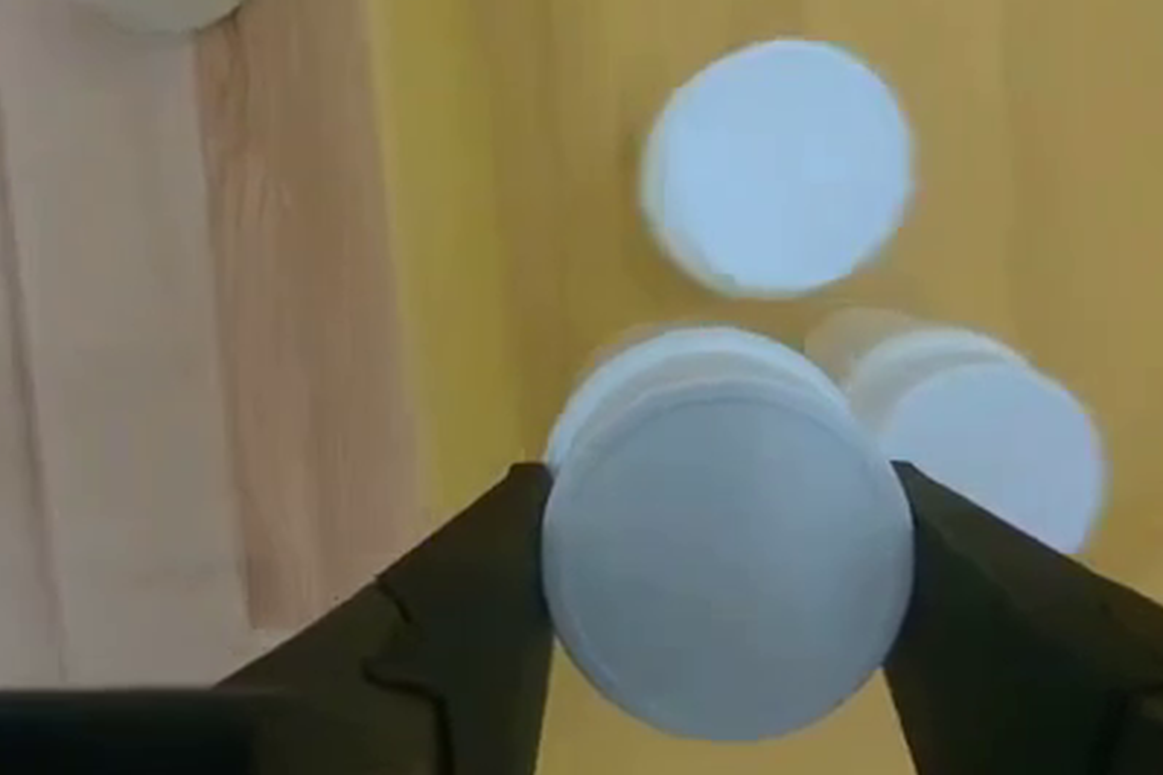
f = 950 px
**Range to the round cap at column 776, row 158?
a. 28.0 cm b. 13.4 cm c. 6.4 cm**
b

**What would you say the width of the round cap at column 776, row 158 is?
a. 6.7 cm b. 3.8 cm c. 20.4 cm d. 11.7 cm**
b

